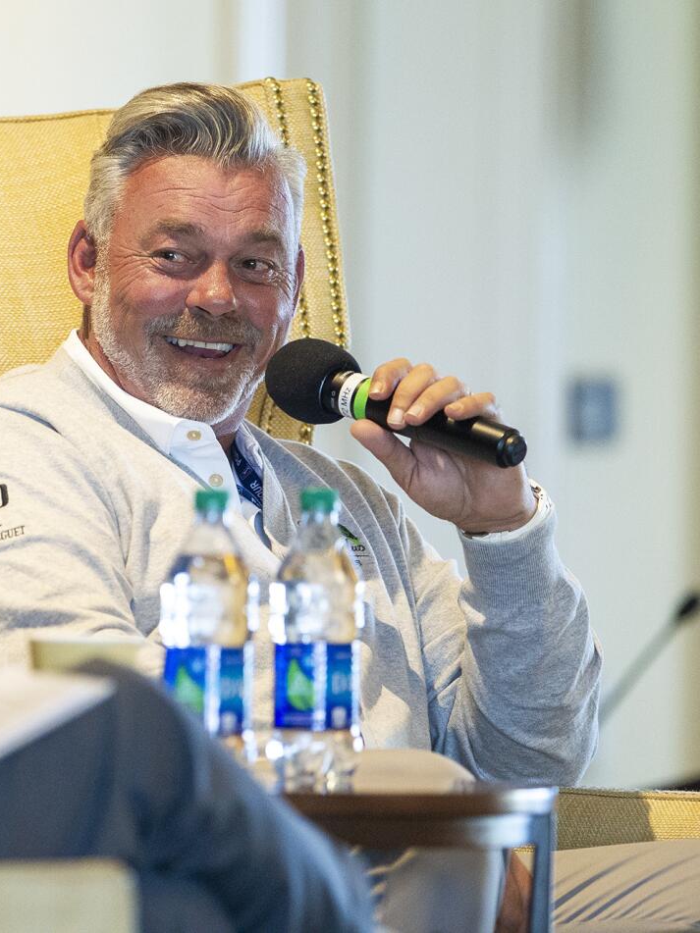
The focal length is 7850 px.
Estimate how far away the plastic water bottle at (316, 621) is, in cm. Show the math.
Edge pixels: (316, 487), (315, 793)
Actual size ≈ 19.1 cm
Size in the image = √((316 − 315)² + (793 − 487)²) = 306 px
Distance from the camera = focal length × actual size / size in the image = 7850 × 19.1 / 306 = 490.0 cm
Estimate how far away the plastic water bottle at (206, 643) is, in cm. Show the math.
Edge pixels: (213, 489), (211, 734)
Actual size ≈ 15.2 cm
Size in the image = √((213 − 211)² + (734 − 489)²) = 245 px
Distance from the camera = focal length × actual size / size in the image = 7850 × 15.2 / 245 = 487.0 cm
